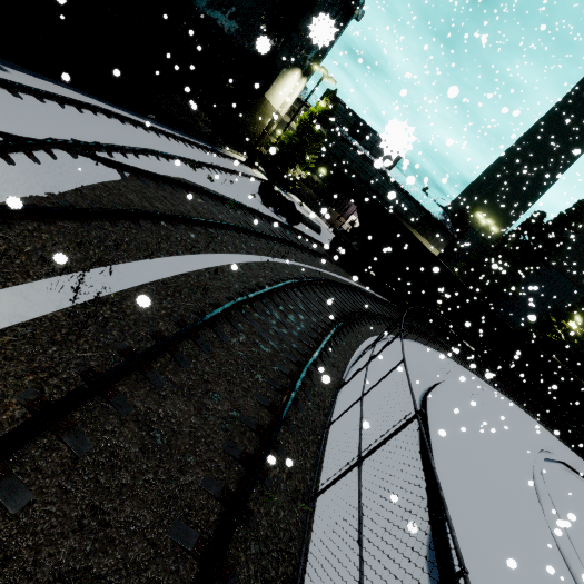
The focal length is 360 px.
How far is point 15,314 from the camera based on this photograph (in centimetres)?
412

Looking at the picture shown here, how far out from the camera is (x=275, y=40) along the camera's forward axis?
24.0 m

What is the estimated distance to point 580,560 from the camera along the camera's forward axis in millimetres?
10691

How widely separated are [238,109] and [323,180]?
48.1ft

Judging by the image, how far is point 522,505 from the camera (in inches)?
429

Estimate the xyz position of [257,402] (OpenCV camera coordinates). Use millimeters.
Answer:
(-576, 1834, 5809)

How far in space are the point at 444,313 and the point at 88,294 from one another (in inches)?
1209

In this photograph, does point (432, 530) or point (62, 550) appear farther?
point (432, 530)

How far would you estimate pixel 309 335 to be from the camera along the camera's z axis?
9.69 m

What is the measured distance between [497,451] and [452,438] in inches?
171

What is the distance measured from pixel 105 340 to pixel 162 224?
15.8 ft

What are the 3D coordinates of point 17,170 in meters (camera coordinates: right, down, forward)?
(-4.73, -2.08, 6.07)

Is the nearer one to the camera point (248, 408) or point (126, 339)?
point (126, 339)

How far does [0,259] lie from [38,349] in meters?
1.53

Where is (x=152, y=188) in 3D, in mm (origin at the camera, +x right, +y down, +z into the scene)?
(-4019, -2960, 10269)

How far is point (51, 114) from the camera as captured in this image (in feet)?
29.7

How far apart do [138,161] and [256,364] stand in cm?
800

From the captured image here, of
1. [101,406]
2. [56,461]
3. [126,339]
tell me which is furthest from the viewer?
[126,339]

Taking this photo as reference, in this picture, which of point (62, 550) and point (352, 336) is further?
point (352, 336)

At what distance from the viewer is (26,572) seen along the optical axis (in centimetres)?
240

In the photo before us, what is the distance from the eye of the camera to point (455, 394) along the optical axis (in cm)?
1667

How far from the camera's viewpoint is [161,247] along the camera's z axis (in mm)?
7945

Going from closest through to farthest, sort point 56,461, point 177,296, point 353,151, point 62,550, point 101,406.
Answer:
point 62,550
point 56,461
point 101,406
point 177,296
point 353,151
